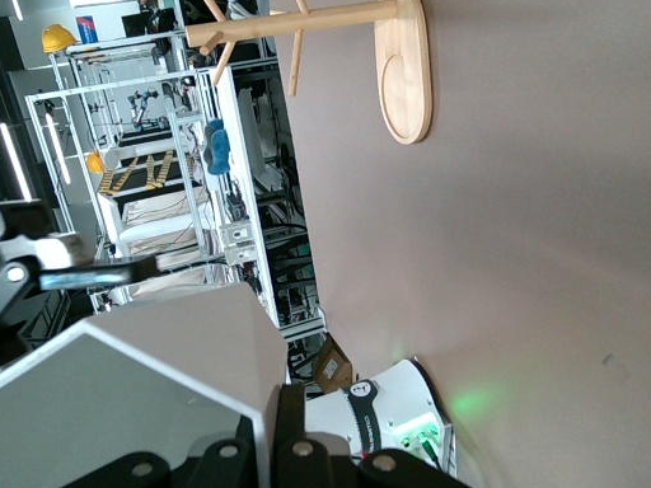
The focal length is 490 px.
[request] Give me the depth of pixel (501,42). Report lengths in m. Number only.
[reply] 0.51
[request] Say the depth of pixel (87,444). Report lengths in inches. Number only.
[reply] 6
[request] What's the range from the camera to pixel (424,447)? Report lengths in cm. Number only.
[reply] 91
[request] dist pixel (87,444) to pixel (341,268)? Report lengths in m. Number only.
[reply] 1.15
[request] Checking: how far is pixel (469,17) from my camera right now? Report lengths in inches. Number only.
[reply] 21
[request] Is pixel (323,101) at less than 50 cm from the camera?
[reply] nope
